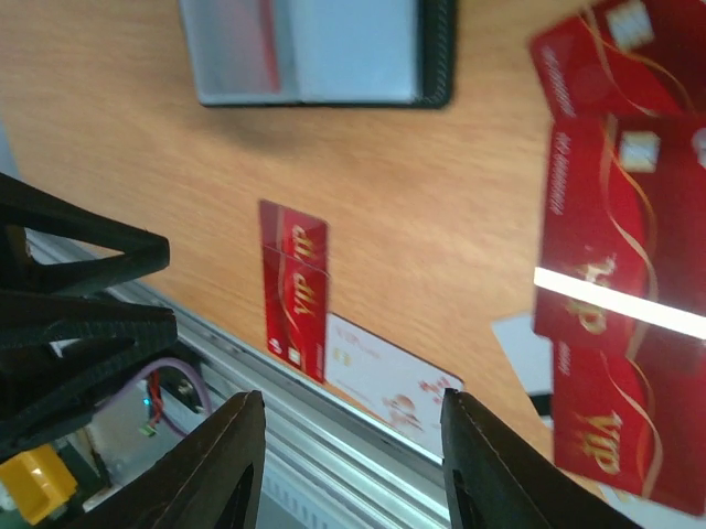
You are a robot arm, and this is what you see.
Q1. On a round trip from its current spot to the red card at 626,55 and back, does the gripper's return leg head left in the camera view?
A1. yes

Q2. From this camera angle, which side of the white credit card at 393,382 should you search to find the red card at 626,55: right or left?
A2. right

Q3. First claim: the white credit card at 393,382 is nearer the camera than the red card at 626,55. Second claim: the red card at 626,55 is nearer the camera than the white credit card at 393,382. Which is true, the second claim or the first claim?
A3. the second claim

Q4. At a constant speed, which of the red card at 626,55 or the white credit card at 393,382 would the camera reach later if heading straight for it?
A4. the white credit card

